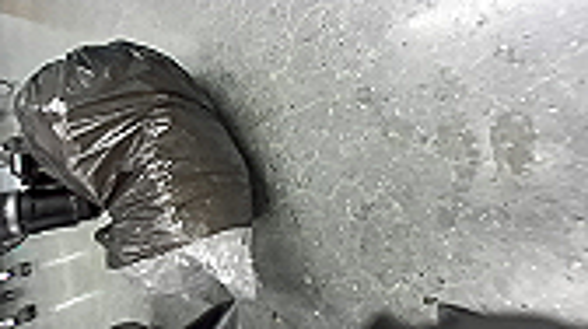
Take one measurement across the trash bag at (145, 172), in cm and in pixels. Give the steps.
True size ≈ 21.1 cm
Opposite edges: (79, 51), (185, 244)
Size in pixels = √((185 - 79)² + (244 - 51)²) = 220 px
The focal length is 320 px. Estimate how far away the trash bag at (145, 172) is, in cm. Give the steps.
Depth = focal length · true size / size in pixels = 320 · 21.1 / 220 = 30.7 cm
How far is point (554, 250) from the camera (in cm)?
22.5
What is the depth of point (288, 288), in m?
0.388
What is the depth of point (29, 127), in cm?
30.2
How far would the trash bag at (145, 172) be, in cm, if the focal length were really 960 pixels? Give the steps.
Depth = focal length · true size / size in pixels = 960 · 21.1 / 220 = 92.1 cm
